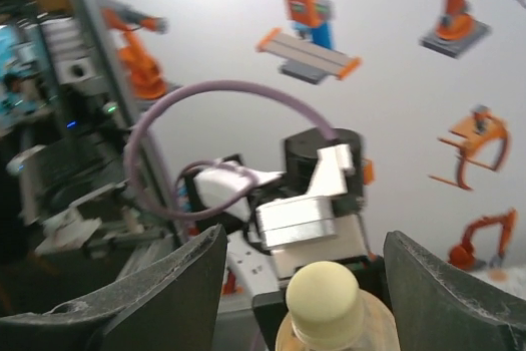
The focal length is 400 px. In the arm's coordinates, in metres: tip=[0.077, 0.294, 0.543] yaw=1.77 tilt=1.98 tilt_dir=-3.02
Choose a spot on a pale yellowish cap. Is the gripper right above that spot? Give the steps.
Pale yellowish cap: pixel (323, 294)
Spot straight below the gripper: (313, 275)
Error right in the picture ≈ 0.004 m
Error up in the picture ≈ -0.008 m
Picture right, in the arm's axes = (cos(yaw), sin(yaw)) = (cos(1.77), sin(1.77)) = (-0.198, 0.980)
Picture up, in the arm's axes = (-sin(yaw), cos(yaw)) = (-0.980, -0.198)
Move = error right * picture right + error up * picture up = 0.004 * (-0.198, 0.980) + (-0.008) * (-0.980, -0.198) = (0.007, 0.006) m
Goal = tip + move = (0.077, 0.294) + (0.007, 0.006) = (0.084, 0.300) m
Length of the move = sqrt(0.007^2 + 0.006^2) = 0.009 m
Lined up (within 0.02 m)? 0.009 < 0.02, so yes
